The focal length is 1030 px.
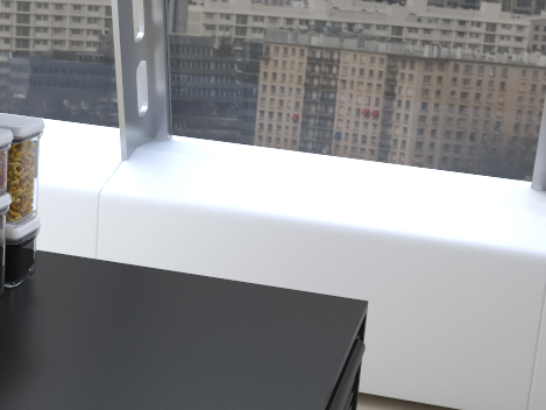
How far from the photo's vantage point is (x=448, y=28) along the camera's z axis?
3.55 metres

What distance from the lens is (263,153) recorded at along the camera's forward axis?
13.0ft

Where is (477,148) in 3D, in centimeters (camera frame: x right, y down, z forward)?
(75, -21, 375)

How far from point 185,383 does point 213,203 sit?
1.92m

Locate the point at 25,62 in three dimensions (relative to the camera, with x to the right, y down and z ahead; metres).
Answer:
(-0.97, -0.56, 4.05)

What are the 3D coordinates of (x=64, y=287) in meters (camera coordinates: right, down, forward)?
(-0.40, 0.16, 2.02)

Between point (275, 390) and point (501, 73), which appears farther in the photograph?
point (501, 73)

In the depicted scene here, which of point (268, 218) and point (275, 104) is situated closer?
point (268, 218)

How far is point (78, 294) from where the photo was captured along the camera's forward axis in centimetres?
199

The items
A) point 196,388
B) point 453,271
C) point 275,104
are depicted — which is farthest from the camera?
point 275,104

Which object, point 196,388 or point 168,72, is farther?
point 168,72

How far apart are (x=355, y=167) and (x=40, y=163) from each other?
45.6 inches

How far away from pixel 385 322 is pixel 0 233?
1.83 m

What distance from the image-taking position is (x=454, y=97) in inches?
145

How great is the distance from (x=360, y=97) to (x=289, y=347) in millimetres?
2068

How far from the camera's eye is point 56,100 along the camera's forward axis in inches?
161

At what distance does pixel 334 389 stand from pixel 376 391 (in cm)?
178

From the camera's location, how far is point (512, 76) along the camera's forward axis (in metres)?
3.58

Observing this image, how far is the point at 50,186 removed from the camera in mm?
3651

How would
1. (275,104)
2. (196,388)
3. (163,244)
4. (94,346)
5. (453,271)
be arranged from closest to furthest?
(196,388)
(94,346)
(453,271)
(163,244)
(275,104)

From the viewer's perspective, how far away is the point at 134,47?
3690 mm

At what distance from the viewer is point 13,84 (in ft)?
13.5

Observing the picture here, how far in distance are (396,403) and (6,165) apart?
6.90 ft
